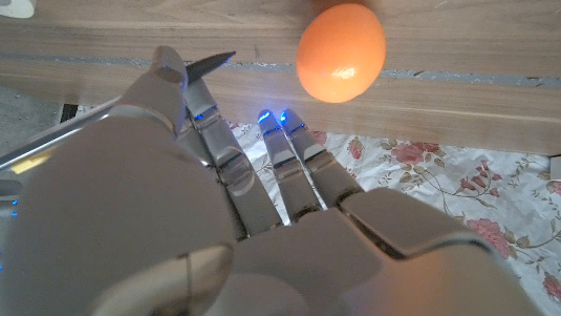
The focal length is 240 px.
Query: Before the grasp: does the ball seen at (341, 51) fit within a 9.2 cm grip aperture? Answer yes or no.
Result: yes
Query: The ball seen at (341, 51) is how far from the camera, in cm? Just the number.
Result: 18
